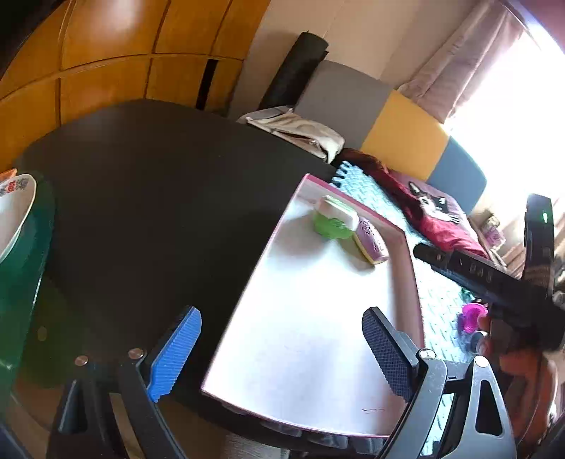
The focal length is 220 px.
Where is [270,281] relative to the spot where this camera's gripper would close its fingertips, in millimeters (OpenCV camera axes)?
(-9, -3, 67)

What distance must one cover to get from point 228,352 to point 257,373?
0.087ft

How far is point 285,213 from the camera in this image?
0.224 m

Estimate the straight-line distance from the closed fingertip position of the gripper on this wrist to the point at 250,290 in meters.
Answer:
0.059

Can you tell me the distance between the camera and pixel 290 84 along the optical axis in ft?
2.895

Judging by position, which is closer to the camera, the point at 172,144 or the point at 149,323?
the point at 149,323

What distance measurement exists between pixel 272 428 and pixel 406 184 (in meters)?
0.974

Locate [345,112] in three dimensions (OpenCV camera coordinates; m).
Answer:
(0.306, -0.636, 0.851)

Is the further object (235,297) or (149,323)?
(235,297)

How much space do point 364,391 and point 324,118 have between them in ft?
3.466

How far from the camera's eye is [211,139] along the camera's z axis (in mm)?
398

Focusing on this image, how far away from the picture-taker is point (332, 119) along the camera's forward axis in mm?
882

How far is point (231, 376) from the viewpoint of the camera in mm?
132

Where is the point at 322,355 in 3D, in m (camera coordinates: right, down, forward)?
(0.036, 0.093, 0.166)

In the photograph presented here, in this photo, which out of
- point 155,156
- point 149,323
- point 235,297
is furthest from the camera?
point 155,156

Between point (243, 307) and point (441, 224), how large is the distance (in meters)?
0.543

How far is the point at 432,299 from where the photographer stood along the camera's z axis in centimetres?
28.1

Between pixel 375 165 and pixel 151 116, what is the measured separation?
68.2 cm

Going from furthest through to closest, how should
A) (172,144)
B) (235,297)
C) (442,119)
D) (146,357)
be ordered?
(442,119) → (172,144) → (235,297) → (146,357)

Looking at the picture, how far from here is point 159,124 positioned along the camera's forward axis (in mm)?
393

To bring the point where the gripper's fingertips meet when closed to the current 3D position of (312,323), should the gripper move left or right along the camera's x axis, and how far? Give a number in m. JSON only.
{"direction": "right", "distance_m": 0.029}

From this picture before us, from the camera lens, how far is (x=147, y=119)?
39.5 centimetres

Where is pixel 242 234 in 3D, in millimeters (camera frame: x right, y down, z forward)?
(-46, -15, 257)

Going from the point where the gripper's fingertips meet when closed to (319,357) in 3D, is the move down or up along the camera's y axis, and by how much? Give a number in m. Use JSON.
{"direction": "down", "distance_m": 0.059}

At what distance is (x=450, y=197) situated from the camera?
785 millimetres

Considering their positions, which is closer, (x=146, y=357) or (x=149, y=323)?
(x=146, y=357)

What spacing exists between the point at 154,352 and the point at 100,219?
227 mm
